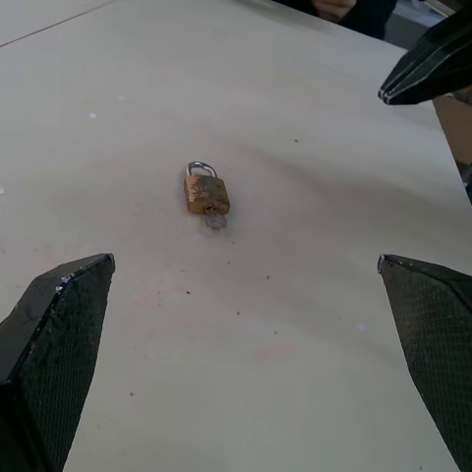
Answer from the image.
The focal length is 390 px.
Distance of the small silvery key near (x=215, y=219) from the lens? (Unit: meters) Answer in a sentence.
From the lens, the small silvery key near (x=215, y=219) is about 0.22 meters away.
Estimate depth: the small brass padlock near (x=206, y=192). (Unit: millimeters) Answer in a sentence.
From the viewpoint of this photo, the small brass padlock near (x=206, y=192) is 219 millimeters away.
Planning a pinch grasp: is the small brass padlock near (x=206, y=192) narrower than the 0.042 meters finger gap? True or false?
True
